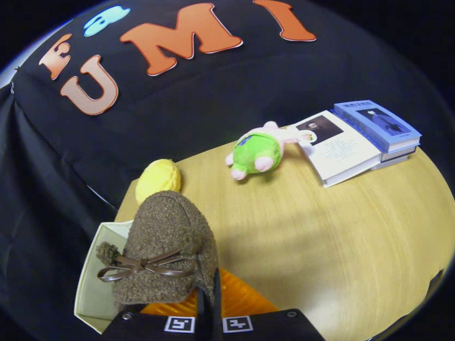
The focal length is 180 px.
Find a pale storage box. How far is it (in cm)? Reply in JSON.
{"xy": [92, 276], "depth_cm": 25.0}
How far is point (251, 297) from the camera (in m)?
0.091
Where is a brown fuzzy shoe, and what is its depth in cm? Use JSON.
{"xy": [167, 238], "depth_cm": 13.3}
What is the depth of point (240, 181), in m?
0.486
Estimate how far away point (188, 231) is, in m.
0.138
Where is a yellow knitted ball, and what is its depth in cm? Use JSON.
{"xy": [158, 178], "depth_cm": 50.8}
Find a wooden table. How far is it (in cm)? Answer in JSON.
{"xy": [346, 238], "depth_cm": 25.2}
